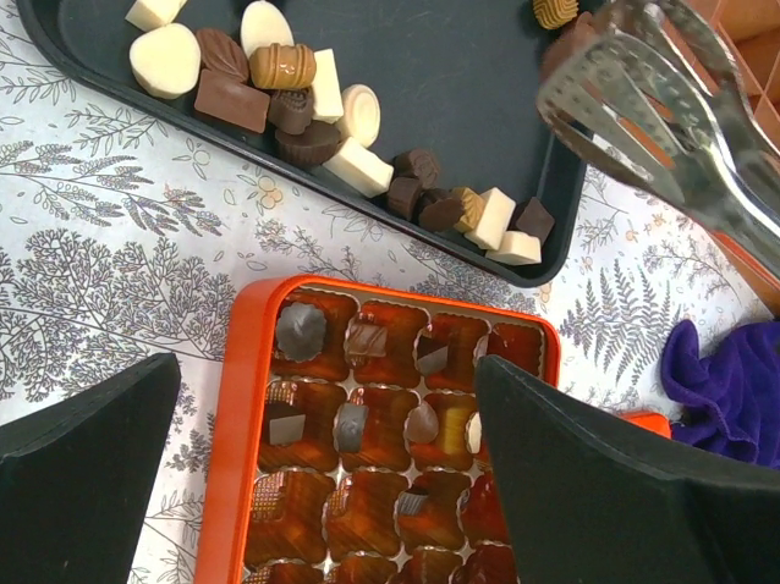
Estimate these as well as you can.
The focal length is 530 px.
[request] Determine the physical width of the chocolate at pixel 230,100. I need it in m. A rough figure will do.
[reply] Approx. 0.02 m
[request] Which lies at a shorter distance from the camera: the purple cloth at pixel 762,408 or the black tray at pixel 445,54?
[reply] The black tray
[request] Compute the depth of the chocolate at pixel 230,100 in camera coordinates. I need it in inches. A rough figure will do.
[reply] Approx. 10 in
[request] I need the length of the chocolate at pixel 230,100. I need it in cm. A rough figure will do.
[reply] Approx. 3 cm
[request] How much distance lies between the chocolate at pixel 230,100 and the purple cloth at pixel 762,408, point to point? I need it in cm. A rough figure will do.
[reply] Approx. 52 cm
